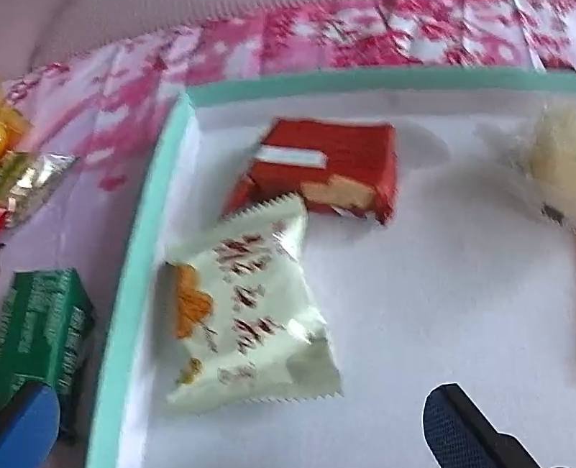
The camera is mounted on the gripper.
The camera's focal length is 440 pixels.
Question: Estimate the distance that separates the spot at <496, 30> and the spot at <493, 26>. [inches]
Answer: around 0.2 in

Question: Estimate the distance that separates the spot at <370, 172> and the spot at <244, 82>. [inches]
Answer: around 3.7 in

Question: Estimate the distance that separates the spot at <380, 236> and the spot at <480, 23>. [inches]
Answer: around 8.7 in

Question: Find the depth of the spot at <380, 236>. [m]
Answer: around 0.197 m

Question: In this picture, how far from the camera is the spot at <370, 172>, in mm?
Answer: around 187 mm

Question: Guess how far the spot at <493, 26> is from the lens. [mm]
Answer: around 291 mm

